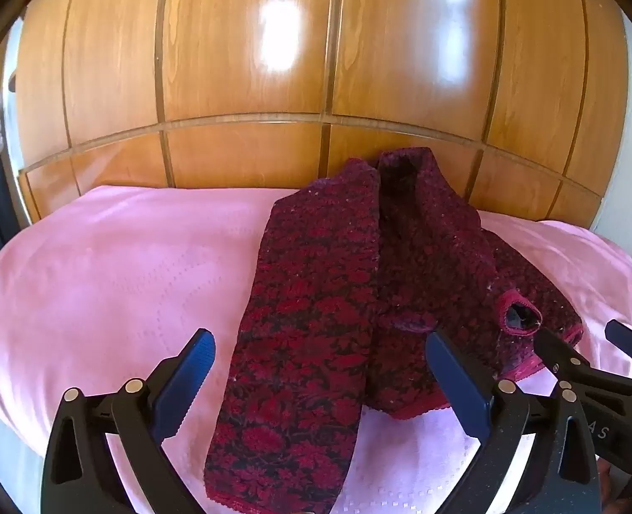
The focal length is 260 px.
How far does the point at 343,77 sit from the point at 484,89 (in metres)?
0.349

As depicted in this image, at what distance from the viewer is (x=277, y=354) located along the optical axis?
0.624ft

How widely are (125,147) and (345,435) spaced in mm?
749

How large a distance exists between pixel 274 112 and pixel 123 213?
37.6 cm

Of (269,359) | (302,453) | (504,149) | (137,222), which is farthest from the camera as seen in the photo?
(504,149)

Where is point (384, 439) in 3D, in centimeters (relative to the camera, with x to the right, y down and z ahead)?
(5.0, 13.4, 15.2)

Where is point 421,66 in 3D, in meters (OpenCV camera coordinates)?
(0.230, -0.421, 0.423)

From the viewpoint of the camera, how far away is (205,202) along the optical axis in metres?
0.425

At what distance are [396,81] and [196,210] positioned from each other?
48.5cm

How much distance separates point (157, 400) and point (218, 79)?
23.80 inches

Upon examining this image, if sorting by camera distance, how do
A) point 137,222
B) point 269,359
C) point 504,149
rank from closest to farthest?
point 269,359 < point 137,222 < point 504,149

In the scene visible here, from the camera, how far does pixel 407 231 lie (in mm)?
330

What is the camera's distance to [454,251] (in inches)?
9.60

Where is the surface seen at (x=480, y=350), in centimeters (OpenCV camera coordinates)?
(14.1, 7.9, 17.9)

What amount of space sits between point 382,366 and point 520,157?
2.353 feet

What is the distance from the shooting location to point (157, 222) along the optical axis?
1.191ft

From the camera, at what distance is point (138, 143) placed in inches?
19.75

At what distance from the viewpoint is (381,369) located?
6.99 inches

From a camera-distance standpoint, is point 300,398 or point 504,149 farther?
point 504,149

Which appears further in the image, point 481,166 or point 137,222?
point 481,166

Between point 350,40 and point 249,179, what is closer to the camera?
point 350,40

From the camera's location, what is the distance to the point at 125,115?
0.450 meters

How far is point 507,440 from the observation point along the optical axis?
0.042 m
